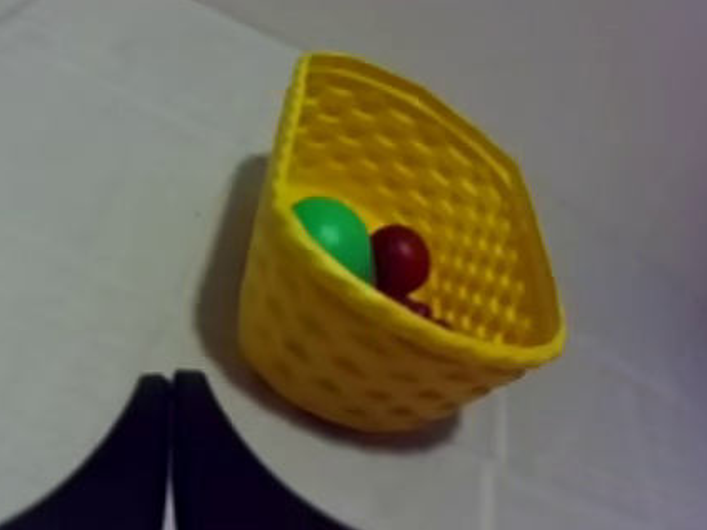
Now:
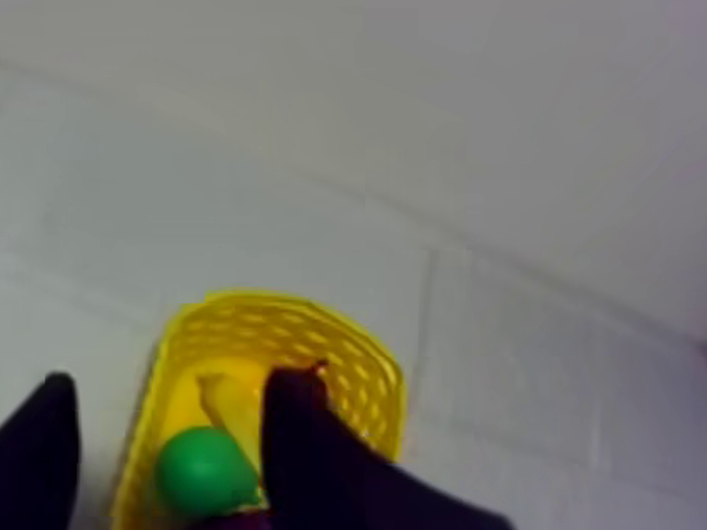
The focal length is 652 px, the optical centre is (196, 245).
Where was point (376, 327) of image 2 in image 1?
hidden
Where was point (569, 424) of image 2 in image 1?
[624, 336]
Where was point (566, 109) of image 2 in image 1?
[590, 29]
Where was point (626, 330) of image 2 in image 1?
[646, 278]
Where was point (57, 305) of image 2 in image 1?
[134, 112]
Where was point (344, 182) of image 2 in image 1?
hidden
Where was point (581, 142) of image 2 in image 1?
[602, 64]
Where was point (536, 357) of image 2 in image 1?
[581, 274]
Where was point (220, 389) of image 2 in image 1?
hidden
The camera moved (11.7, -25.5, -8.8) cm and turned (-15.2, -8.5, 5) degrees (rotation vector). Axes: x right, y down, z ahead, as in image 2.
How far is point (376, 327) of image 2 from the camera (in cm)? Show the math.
In image 1: hidden, so can't triangulate
Depth ≈ 54.9 cm
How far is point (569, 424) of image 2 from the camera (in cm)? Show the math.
In image 1: (624, 336)
Lens distortion: too large to triangulate
Depth ≈ 53.8 cm
